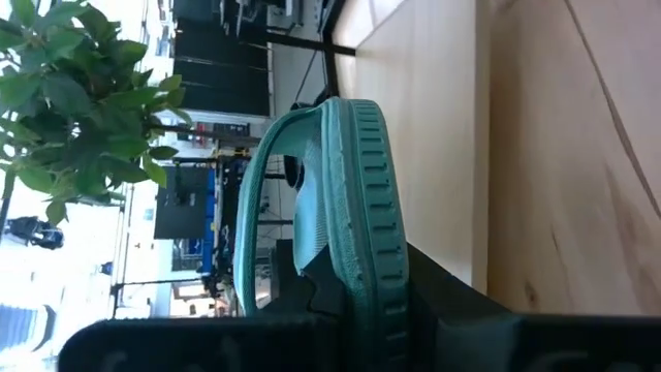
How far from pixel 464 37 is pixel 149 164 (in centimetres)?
34.3

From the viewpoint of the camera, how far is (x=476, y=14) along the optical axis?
0.684ft

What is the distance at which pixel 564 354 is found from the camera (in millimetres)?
36

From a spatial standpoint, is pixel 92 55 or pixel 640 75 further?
pixel 92 55

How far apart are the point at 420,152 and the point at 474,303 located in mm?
215

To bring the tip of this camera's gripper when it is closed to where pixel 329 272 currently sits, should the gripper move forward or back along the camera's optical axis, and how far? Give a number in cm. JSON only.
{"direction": "back", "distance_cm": 3.3}

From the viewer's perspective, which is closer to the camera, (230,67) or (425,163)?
(425,163)

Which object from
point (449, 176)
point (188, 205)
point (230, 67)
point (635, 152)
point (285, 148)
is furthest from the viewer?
point (230, 67)

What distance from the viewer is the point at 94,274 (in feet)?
11.920

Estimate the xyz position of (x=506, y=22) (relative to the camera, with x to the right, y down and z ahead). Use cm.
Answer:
(12.7, -12.3, 24.3)

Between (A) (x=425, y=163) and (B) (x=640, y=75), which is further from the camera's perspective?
(A) (x=425, y=163)

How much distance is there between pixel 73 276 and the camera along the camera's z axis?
3.522 meters

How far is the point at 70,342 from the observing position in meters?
0.035

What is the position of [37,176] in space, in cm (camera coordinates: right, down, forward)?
(-29.3, -1.3, 32.8)

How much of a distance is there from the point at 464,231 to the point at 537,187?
0.057 metres

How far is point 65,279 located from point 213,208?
6.321 ft

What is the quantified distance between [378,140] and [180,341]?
74 mm

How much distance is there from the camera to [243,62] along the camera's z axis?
176.49 inches

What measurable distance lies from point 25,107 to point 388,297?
353 mm

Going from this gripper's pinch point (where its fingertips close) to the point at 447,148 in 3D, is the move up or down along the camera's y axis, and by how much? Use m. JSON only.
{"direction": "up", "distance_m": 0.048}

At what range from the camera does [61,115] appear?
0.302m

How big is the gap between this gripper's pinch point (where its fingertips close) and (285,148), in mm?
56

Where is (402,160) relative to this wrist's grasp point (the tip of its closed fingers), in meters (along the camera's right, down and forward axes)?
(0.050, -0.044, 0.184)

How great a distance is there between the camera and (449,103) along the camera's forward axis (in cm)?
23.2

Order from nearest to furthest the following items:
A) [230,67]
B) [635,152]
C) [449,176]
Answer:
[635,152] < [449,176] < [230,67]

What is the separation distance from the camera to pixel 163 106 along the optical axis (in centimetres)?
39.3

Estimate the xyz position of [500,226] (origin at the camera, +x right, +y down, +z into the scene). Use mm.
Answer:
(123, 28, 245)
